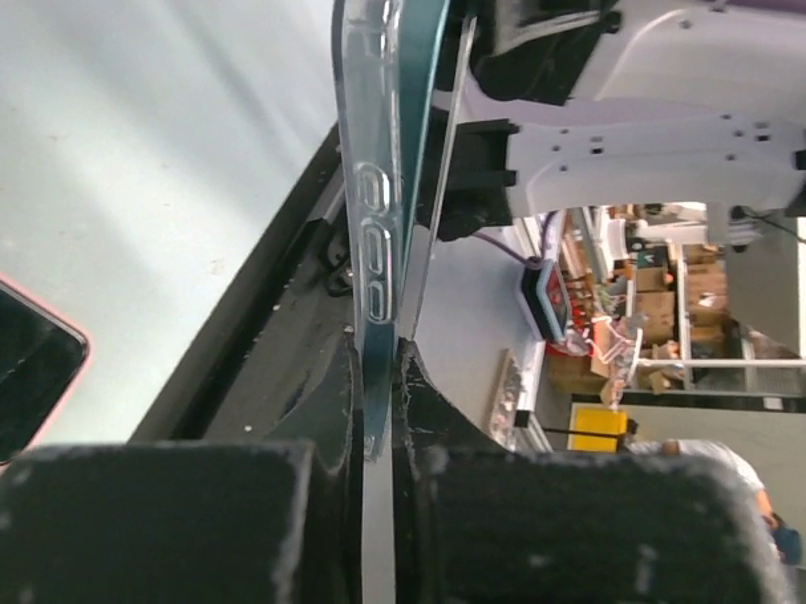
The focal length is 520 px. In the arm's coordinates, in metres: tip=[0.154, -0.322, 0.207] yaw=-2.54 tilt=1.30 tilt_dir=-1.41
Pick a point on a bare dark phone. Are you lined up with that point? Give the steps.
Bare dark phone: pixel (19, 357)
Going straight down, the gripper lands at: (58, 363)
Offset right in the picture ≈ -0.017 m
Offset up in the picture ≈ 0.002 m
Picture right, in the arm's axes = (cos(yaw), sin(yaw)) = (cos(-2.54), sin(-2.54)) = (-0.824, -0.566)
Picture up, in the arm's axes = (-sin(yaw), cos(yaw)) = (0.566, -0.824)
Move = offset right × picture right + offset up × picture up = -0.017 × (-0.824, -0.566) + 0.002 × (0.566, -0.824) = (0.015, 0.008) m
Goal = tip + move = (0.154, -0.322) + (0.015, 0.008) = (0.169, -0.314) m
Distance to move = √(0.015² + 0.008²) = 0.017 m
Lined up (within 0.02 m)? 0.017 < 0.02, so yes
